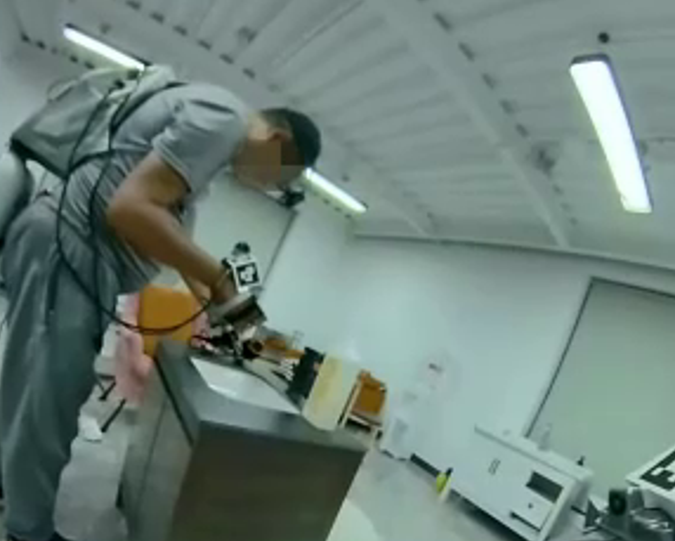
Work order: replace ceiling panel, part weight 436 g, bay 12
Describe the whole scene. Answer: A person in grey clothes leans over a dark-topped counter, working with a device in hand and with cables running from their back. The room has white walls, a ridged white ceiling with long lights, and a low white cabinet against the far wall. The view is tilted.
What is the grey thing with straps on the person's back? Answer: A backpack
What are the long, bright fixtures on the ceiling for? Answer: Lighting the room
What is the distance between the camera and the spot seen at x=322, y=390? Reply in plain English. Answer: The camera is 0.93 m from the spot seen at x=322, y=390.
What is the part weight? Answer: 436 g
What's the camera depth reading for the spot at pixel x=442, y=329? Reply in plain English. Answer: I'd say 4.06 m.
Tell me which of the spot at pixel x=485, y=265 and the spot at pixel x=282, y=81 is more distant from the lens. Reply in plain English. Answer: The spot at pixel x=485, y=265 is deeper.
